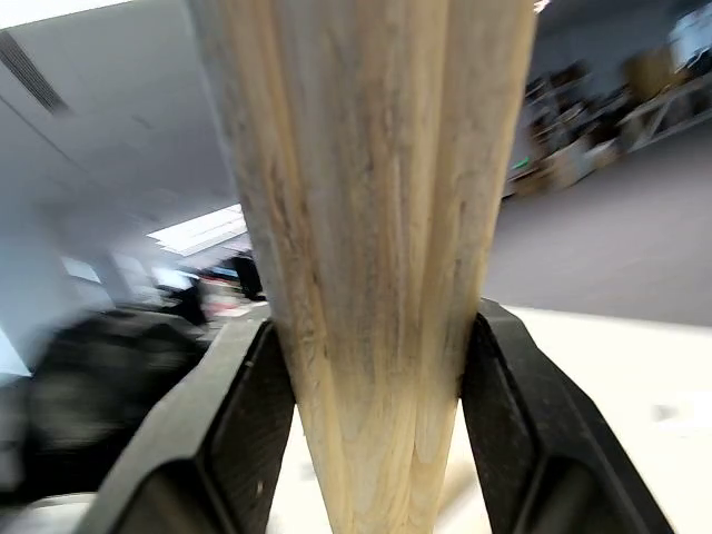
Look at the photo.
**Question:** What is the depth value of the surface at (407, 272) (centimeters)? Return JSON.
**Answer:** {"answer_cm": 6.4}

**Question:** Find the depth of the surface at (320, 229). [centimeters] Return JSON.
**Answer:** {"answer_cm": 6.1}

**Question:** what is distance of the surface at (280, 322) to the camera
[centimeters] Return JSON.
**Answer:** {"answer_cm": 7.1}

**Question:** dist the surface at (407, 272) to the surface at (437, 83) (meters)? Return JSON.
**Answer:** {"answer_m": 0.031}

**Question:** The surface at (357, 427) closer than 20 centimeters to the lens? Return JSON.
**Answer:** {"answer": true}

